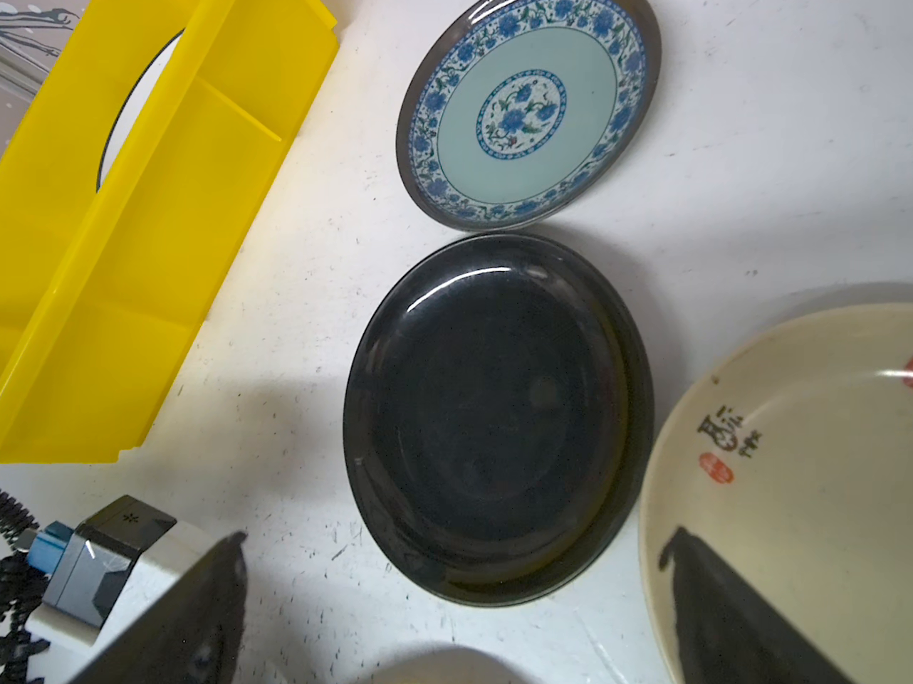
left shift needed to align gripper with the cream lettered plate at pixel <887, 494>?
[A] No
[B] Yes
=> [A]
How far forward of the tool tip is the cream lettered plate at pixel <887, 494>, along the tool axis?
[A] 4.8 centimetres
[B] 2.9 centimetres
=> [A]
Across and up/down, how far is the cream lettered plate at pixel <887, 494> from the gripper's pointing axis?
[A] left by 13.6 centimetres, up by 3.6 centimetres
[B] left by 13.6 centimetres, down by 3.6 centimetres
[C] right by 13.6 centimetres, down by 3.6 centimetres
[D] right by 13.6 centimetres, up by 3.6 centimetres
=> [C]
